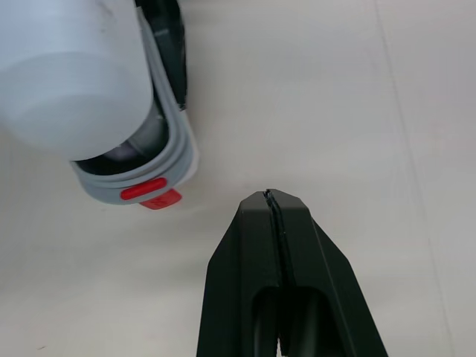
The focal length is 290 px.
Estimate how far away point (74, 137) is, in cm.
9.1
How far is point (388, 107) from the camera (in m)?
0.219
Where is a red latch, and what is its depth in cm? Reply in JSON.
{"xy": [143, 189], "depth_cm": 11.6}
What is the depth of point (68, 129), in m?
0.088
